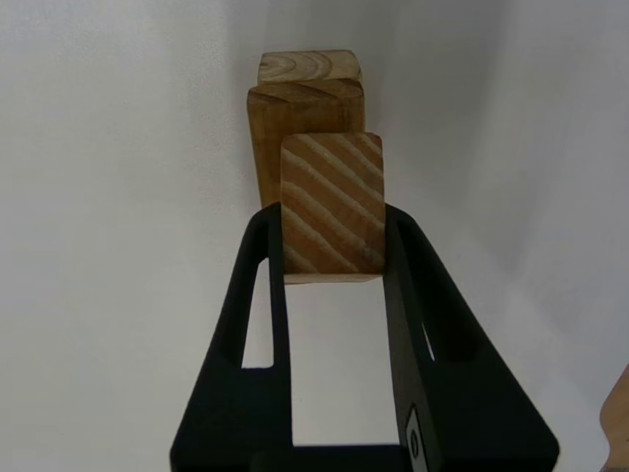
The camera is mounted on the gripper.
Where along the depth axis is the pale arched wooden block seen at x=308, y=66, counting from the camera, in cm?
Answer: Roughly 13.0 cm.
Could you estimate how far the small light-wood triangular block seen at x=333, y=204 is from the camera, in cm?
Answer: Roughly 10.9 cm.
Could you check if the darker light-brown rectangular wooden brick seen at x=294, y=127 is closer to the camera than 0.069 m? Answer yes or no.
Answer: No.
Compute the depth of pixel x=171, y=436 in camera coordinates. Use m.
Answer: Roughly 0.280 m.
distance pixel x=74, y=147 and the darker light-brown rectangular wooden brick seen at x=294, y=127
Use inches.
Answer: Roughly 3.9 in.
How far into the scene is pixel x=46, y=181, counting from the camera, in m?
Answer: Roughly 0.176 m.
